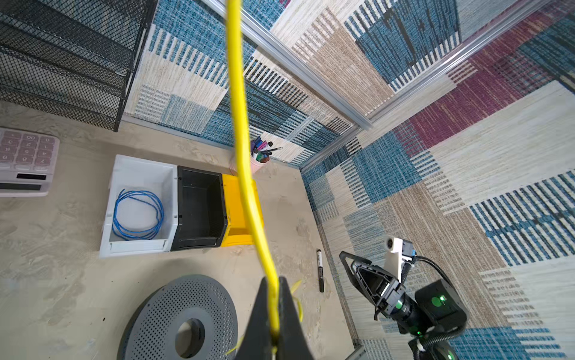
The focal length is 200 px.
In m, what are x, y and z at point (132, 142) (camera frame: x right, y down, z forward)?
(-0.379, -0.077, 0.534)

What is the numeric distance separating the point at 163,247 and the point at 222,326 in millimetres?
197

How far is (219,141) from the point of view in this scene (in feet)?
2.514

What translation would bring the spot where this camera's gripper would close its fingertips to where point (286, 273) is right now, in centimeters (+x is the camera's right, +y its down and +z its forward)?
(3.4, 25.9, 57.6)

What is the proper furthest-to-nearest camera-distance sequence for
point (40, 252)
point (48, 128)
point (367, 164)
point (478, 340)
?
point (367, 164)
point (478, 340)
point (48, 128)
point (40, 252)

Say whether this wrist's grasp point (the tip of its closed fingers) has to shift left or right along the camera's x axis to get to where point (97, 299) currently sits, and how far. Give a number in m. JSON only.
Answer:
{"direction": "left", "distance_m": 0.319}

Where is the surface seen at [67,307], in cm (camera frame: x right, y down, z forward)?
(-34.6, 20.7, 33.4)

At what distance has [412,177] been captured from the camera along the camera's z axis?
0.719 m

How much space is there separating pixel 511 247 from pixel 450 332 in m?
0.352

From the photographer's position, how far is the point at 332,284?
2.607ft

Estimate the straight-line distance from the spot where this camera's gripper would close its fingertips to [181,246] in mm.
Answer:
438

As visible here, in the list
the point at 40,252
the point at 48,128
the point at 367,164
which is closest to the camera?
the point at 40,252

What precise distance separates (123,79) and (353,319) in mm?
1048

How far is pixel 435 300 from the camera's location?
39.1cm

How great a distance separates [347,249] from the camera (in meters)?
0.856

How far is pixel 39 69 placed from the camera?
0.410 meters

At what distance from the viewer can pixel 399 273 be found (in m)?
0.418

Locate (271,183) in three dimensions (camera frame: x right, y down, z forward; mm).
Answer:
(-21, 35, 841)

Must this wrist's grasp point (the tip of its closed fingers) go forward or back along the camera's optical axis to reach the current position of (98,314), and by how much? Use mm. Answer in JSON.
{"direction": "forward", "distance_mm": 258}

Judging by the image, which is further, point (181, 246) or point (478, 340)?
point (478, 340)

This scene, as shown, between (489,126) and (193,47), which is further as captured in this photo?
(489,126)

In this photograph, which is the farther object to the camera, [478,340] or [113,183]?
[478,340]

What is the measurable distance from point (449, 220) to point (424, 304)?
0.351 meters

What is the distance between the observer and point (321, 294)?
0.735 m

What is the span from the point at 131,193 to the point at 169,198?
0.278 feet

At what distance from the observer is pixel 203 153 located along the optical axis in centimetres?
67.3

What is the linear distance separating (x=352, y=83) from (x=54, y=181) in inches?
31.86
